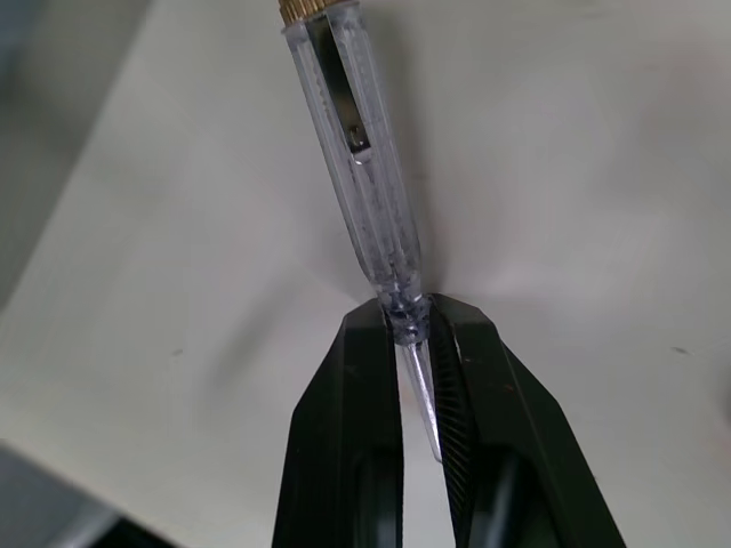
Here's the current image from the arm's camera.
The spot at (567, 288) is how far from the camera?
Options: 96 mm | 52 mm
96 mm
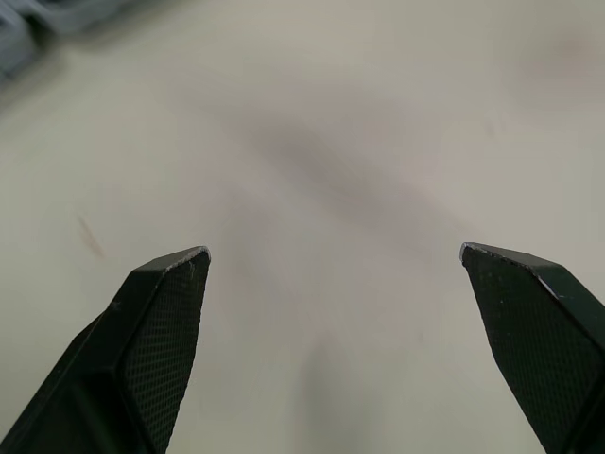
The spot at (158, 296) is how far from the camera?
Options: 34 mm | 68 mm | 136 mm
68 mm
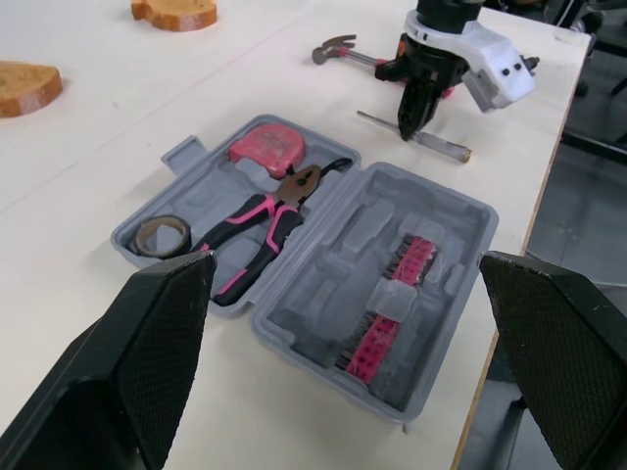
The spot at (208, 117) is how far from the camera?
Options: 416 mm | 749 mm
416 mm
